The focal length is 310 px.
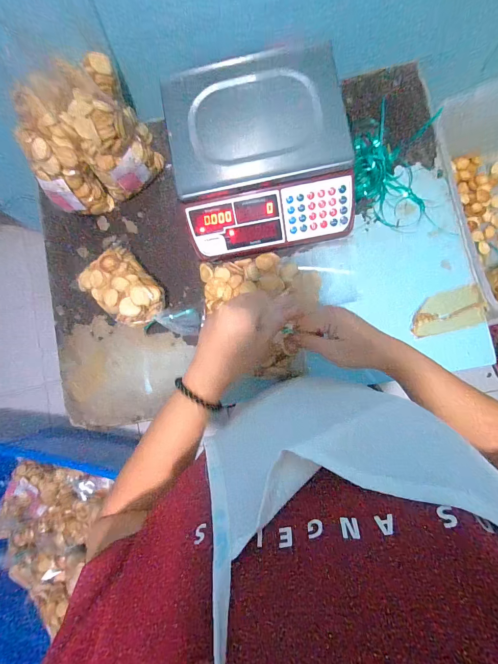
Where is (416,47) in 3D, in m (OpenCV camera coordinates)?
(0.330, -0.560, 0.614)

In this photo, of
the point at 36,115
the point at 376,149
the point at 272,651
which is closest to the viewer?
the point at 272,651

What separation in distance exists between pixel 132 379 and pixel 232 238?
334mm

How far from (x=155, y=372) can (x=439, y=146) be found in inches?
27.29

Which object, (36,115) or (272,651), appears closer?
(272,651)

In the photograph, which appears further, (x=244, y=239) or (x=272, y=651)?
(x=244, y=239)

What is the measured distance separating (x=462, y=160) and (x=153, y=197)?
2.587 ft

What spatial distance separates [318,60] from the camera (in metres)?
0.53

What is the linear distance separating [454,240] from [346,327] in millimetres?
376

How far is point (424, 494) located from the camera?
0.20 m

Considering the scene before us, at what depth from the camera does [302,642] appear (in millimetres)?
182

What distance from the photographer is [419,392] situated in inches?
13.42

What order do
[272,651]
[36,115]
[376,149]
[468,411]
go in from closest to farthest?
1. [272,651]
2. [468,411]
3. [36,115]
4. [376,149]

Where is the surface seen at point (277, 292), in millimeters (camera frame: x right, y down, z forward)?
(53, -71, 569)

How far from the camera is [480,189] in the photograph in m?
0.81

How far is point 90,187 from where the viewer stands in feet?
1.91

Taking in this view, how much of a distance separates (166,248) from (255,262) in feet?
0.69

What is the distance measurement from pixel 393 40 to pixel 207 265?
569 mm

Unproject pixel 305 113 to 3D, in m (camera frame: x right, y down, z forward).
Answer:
(0.096, -0.371, 0.529)

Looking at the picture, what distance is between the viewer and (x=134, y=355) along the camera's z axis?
61.6 centimetres

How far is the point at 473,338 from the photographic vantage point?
557mm

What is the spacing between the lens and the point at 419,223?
58.1 centimetres
